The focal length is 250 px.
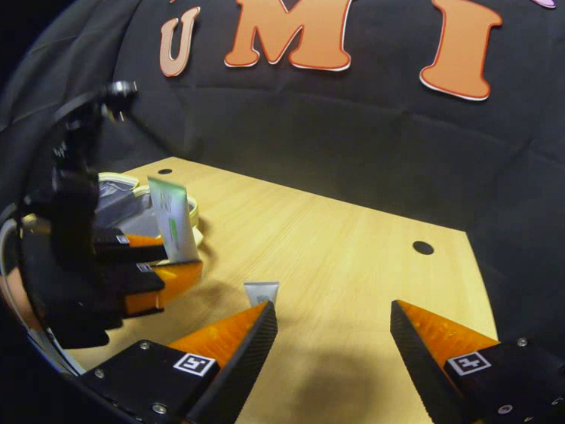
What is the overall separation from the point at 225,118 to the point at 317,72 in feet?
1.064

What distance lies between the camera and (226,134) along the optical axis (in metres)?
0.703

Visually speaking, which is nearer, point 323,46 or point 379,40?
point 379,40

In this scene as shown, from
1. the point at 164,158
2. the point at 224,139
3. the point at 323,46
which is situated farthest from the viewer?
the point at 164,158

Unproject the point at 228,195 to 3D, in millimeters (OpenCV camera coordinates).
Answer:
(-151, -51, 658)

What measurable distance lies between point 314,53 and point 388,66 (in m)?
0.175

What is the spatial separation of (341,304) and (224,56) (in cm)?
74.3

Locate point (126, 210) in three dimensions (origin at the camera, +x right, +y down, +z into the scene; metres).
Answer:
(-0.365, 0.003, 0.476)

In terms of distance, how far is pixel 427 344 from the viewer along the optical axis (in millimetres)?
83

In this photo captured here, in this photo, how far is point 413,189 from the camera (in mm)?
522

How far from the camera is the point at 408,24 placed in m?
0.307

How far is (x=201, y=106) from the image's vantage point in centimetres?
69.1

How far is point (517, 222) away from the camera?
1.313ft

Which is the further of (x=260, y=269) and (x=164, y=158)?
(x=164, y=158)

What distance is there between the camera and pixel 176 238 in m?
0.215

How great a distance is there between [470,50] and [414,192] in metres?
0.413

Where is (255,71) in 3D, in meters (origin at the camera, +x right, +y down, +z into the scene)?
(-0.092, -0.412, 0.539)

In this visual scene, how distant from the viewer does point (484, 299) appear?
30.6 cm

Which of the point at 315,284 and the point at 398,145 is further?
the point at 398,145

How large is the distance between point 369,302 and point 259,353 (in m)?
0.277

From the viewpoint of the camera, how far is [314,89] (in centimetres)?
49.8

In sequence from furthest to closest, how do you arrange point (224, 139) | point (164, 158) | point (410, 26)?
1. point (164, 158)
2. point (224, 139)
3. point (410, 26)

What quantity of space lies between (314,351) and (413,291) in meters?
0.209
